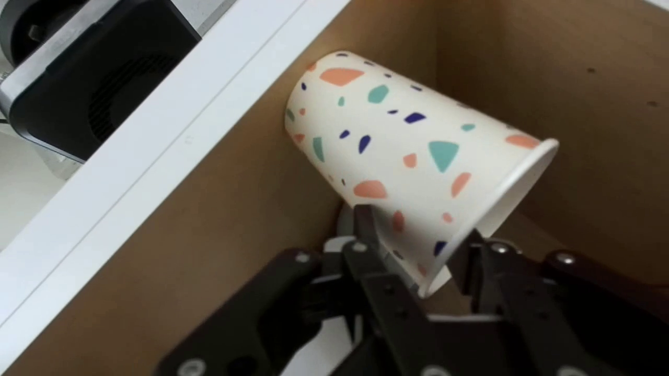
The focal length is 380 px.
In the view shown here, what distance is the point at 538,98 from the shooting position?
0.815ft

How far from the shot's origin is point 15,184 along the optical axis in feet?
2.140

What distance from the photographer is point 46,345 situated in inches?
7.27

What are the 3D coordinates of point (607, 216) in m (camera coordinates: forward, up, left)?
(0.309, -0.022, -0.217)

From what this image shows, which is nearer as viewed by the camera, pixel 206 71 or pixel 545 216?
pixel 206 71

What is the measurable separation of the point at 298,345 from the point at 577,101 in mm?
212

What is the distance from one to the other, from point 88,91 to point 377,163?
30.0 cm

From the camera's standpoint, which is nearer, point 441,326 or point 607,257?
point 441,326

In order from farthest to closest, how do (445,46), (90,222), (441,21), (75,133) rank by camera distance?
(75,133) > (445,46) > (441,21) > (90,222)

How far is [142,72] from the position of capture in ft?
1.181

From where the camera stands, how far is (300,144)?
20.1cm

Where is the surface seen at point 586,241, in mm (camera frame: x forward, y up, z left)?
(378, -51, -245)

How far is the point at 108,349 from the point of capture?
22.6 cm

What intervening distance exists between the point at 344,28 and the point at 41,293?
194 millimetres

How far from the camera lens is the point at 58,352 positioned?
195mm

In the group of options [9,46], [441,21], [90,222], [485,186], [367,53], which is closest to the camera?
[485,186]

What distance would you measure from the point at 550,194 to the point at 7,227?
79.3 centimetres

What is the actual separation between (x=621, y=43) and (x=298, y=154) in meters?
0.174

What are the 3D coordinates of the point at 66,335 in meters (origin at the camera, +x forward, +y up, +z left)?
(0.190, -0.072, 0.134)

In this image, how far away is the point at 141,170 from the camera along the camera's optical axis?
186 mm

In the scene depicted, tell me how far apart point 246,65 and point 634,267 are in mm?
375

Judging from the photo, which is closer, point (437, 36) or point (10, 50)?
point (437, 36)

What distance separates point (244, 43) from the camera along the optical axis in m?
0.191
